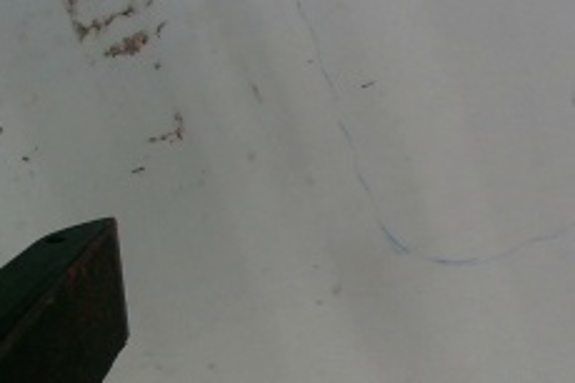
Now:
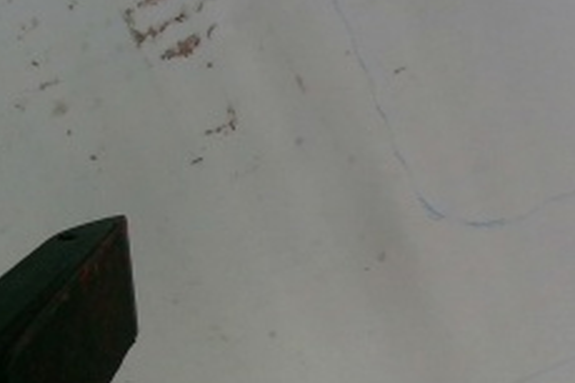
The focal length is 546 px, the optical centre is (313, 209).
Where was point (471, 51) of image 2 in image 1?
[448, 69]
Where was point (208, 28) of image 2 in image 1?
[158, 25]
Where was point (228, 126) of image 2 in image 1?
[174, 134]
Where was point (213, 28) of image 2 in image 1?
[163, 26]
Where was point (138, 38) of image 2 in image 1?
[81, 32]
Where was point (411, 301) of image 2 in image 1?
[367, 341]
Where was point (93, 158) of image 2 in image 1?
[26, 160]
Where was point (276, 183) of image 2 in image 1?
[224, 201]
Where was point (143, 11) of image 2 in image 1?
[88, 2]
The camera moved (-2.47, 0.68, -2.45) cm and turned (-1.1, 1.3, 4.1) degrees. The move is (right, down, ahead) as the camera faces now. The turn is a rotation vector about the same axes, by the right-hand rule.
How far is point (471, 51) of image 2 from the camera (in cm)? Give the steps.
Same point in image 1: (448, 69)
Lens distortion: small
With the camera's turn undone = (448, 69) rotated by (1.1, -1.3, -4.1) degrees = (425, 50)
Shift in x = 425 − 471 = -46 px
Pixels from centre = 425 − 313 = 112 px
Depth = (focal length × move right − pixels from centre × move ahead) ÷ shift = (546 × (-2.47) − 112 × (-2.45)) ÷ (-46) = (-1348.62 − (-274.4)) ÷ (-46) = -1074.22 ÷ (-46) = 23.4 cm
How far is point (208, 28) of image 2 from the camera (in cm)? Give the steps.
Same point in image 1: (158, 25)
Lens distortion: small
With the camera's turn undone = (158, 25) rotated by (1.1, -1.3, -4.1) degrees = (130, 24)
Shift in x = 130 − 208 = -78 px
Pixels from centre = 130 − 313 = -183 px
Depth = (focal length × move right − pixels from centre × move ahead) ÷ shift = (546 × (-2.47) − (-183) × (-2.45)) ÷ (-78) = (-1348.62 − 448.35) ÷ (-78) = -1796.97 ÷ (-78) = 23.0 cm
